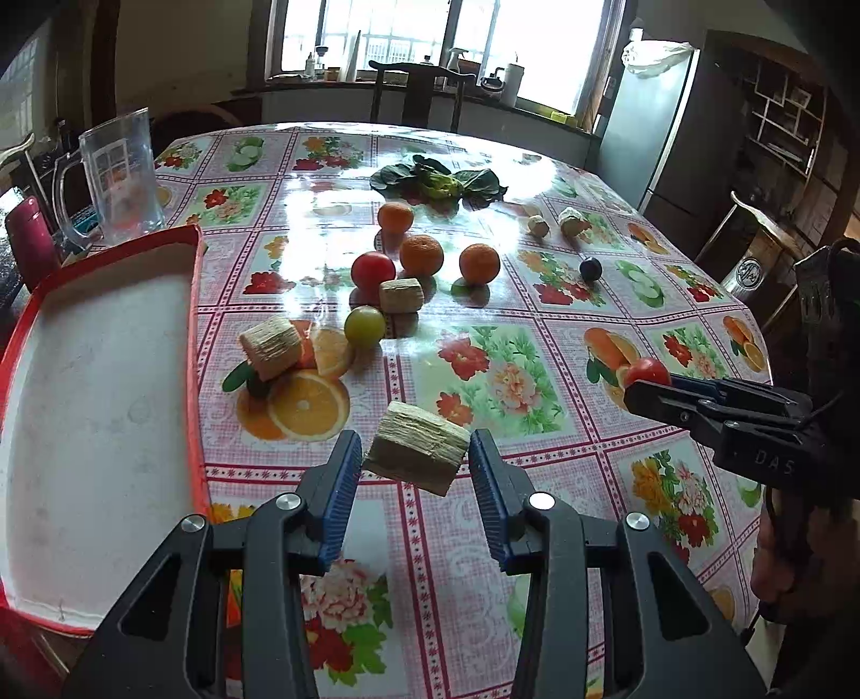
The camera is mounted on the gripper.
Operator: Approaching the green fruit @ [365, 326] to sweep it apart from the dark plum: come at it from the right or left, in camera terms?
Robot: right
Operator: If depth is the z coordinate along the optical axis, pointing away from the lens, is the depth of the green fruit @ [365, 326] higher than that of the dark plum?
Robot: no
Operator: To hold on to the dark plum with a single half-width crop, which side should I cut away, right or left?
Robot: left
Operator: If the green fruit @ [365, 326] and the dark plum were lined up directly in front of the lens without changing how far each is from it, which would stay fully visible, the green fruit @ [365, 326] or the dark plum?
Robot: the green fruit
